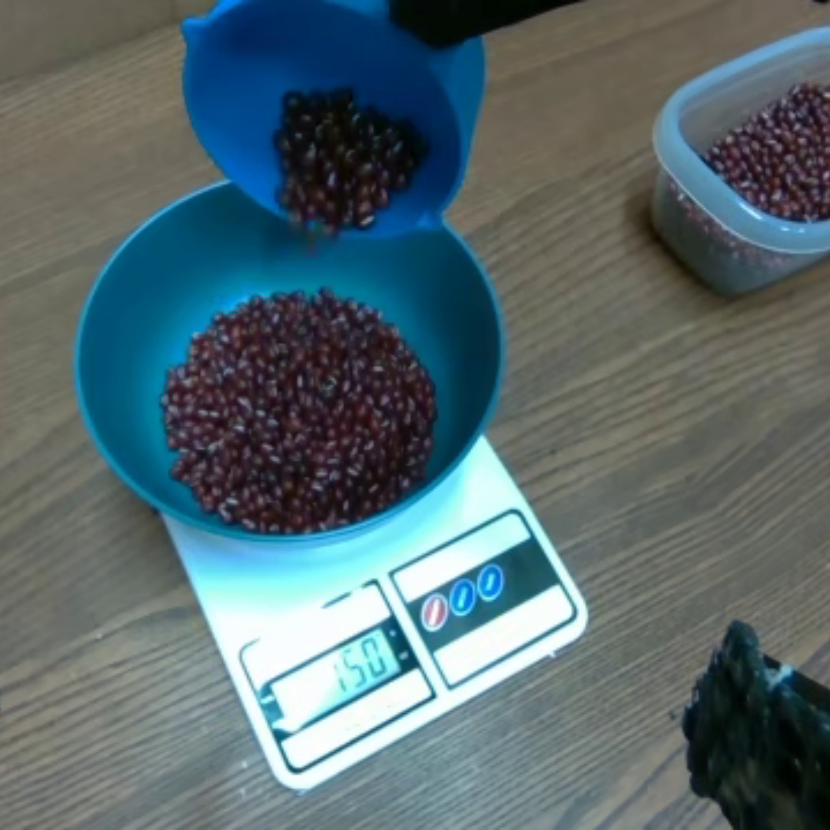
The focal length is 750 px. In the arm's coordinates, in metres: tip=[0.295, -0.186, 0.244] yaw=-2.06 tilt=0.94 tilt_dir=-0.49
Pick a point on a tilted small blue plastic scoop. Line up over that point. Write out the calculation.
Tilted small blue plastic scoop: at (243, 97)
Spot straight below the gripper: (346, 771)
Offset right in the image ≈ -0.034 m
Offset up in the image ≈ 0.179 m
Image right, in the arm's axes = (cos(yaw), sin(yaw)) = (cos(-2.06), sin(-2.06)) = (-0.470, -0.883)
Image up, in the arm's axes = (-sin(yaw), cos(yaw)) = (0.883, -0.470)
Move = offset right × image right + offset up × image up = -0.034 × (-0.470, -0.883) + 0.179 × (0.883, -0.470) = (0.174, -0.054) m
Goal = tip + move = (0.295, -0.186) + (0.174, -0.054) = (0.469, -0.240) m
Distance to move = √(0.174² + (-0.054)²) = 0.182 m
Lined up already (within 0.02 m)? 0.182 ≥ 0.02, so no
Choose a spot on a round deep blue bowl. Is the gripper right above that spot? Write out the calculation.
Round deep blue bowl: at (114, 346)
Spot straight below the gripper: (346, 771)
Offset right in the image ≈ -0.100 m
Offset up in the image ≈ 0.158 m
Image right, in the arm's axes = (cos(yaw), sin(yaw)) = (cos(-2.06), sin(-2.06)) = (-0.470, -0.883)
Image up, in the arm's axes = (-sin(yaw), cos(yaw)) = (0.883, -0.470)
Move = offset right × image right + offset up × image up = -0.100 × (-0.470, -0.883) + 0.158 × (0.883, -0.470) = (0.187, 0.014) m
Goal = tip + move = (0.295, -0.186) + (0.187, 0.014) = (0.482, -0.172) m
Distance to move = √(0.187² + 0.014²) = 0.188 m
Lined up (within 0.02 m)? 0.188 ≥ 0.02, so no
